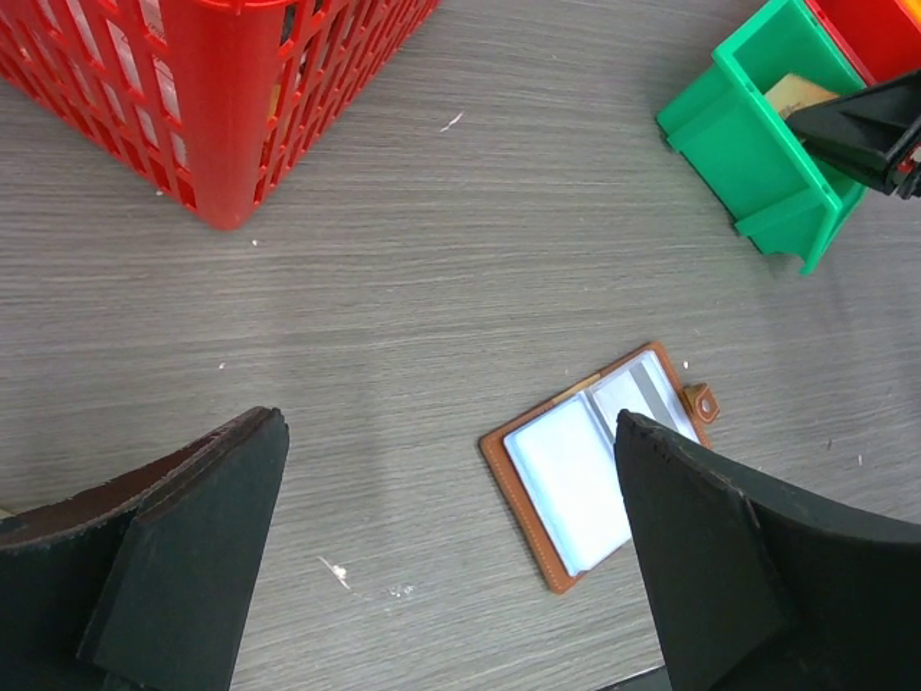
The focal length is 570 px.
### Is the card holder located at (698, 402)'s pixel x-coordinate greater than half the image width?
yes

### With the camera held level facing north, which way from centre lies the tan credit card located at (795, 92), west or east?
east

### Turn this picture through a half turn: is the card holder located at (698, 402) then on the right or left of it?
left

